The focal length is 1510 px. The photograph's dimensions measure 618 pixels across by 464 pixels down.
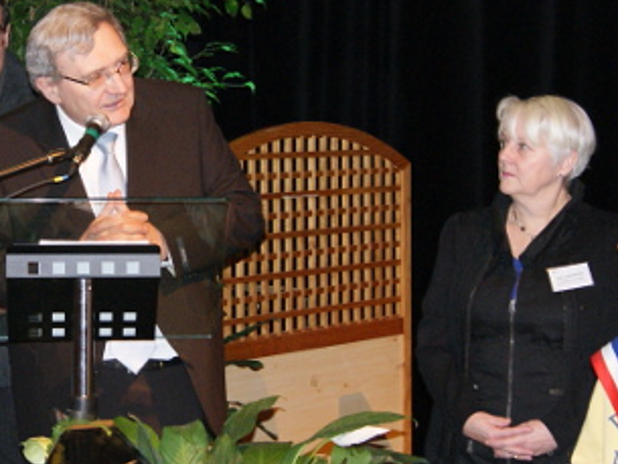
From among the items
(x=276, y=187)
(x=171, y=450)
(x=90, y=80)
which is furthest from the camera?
(x=276, y=187)

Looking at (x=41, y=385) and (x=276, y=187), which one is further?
(x=276, y=187)

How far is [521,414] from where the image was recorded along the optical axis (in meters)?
3.05

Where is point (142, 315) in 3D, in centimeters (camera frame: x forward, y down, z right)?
(222, 12, -25)

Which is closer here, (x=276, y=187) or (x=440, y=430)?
(x=440, y=430)

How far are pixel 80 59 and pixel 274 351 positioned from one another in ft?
7.41

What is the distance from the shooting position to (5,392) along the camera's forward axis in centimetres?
348

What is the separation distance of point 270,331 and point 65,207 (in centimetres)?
278

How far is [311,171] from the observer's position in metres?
5.02

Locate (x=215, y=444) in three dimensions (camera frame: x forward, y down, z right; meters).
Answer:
(2.24, 0.32, -0.14)

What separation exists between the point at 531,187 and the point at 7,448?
4.49 ft

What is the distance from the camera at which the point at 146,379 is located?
2.72 metres

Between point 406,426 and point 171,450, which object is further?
point 406,426

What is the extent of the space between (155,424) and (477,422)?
736 millimetres

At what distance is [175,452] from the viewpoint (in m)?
2.23

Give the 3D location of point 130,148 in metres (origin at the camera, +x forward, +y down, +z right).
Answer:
(2.87, -0.16, -0.34)

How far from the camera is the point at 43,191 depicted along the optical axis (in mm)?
2800

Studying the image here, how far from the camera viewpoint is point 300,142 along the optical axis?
552 centimetres

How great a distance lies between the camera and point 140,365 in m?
2.65

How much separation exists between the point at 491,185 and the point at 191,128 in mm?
3234

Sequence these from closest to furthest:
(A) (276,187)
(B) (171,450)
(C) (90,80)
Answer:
(B) (171,450)
(C) (90,80)
(A) (276,187)

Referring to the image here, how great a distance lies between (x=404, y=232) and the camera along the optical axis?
527 centimetres

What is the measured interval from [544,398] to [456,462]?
235mm
